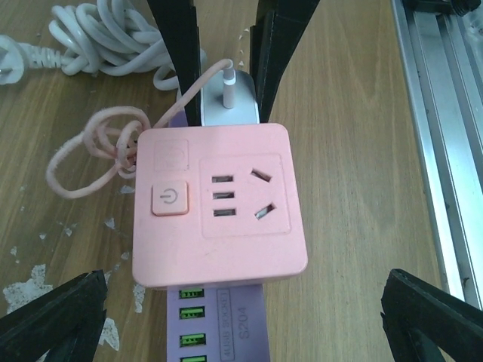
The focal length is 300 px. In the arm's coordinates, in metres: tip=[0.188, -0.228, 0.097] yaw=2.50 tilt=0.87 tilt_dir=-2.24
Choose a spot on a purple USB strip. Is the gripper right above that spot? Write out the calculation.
Purple USB strip: pixel (223, 323)
Spot straight below the gripper: (242, 291)
Gap right in the image ≈ -0.007 m
Gap up in the image ≈ -0.010 m
Image right, in the arm's axes = (cos(yaw), sin(yaw)) = (cos(2.50), sin(2.50)) = (-0.801, 0.598)
Image up, in the arm's axes = (-sin(yaw), cos(yaw)) = (-0.598, -0.801)
Move = gap right × image right + gap up × image up = -0.007 × (-0.801, 0.598) + (-0.010) × (-0.598, -0.801) = (0.012, 0.004) m
New position = tip + move = (0.188, -0.228) + (0.012, 0.004) = (0.200, -0.224) m
Length of the move = √(0.012² + 0.004²) = 0.013 m
Lined up (within 0.02 m)? 0.013 < 0.02, so yes
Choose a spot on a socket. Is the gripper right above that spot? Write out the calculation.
Socket: pixel (219, 204)
Spot straight below the gripper: (242, 291)
Gap right in the image ≈ -0.008 m
Gap up in the image ≈ 0.029 m
Image right, in the arm's axes = (cos(yaw), sin(yaw)) = (cos(2.50), sin(2.50)) = (-0.801, 0.598)
Image up, in the arm's axes = (-sin(yaw), cos(yaw)) = (-0.598, -0.801)
Move = gap right × image right + gap up × image up = -0.008 × (-0.801, 0.598) + 0.029 × (-0.598, -0.801) = (-0.011, -0.028) m
New position = tip + move = (0.188, -0.228) + (-0.011, -0.028) = (0.177, -0.256) m
Length of the move = √((-0.011)² + (-0.028)²) = 0.030 m
Lined up (within 0.02 m)? 0.030 ≥ 0.02, so no
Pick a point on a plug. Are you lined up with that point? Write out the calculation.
Plug: pixel (230, 101)
Spot straight below the gripper: (242, 291)
Gap right in the image ≈ -0.004 m
Gap up in the image ≈ 0.084 m
Image right, in the arm's axes = (cos(yaw), sin(yaw)) = (cos(2.50), sin(2.50)) = (-0.801, 0.598)
Image up, in the arm's axes = (-sin(yaw), cos(yaw)) = (-0.598, -0.801)
Move = gap right × image right + gap up × image up = -0.004 × (-0.801, 0.598) + 0.084 × (-0.598, -0.801) = (-0.047, -0.070) m
New position = tip + move = (0.188, -0.228) + (-0.047, -0.070) = (0.141, -0.298) m
Length of the move = √((-0.047)² + (-0.070)²) = 0.084 m
Lined up (within 0.02 m)? 0.084 ≥ 0.02, so no
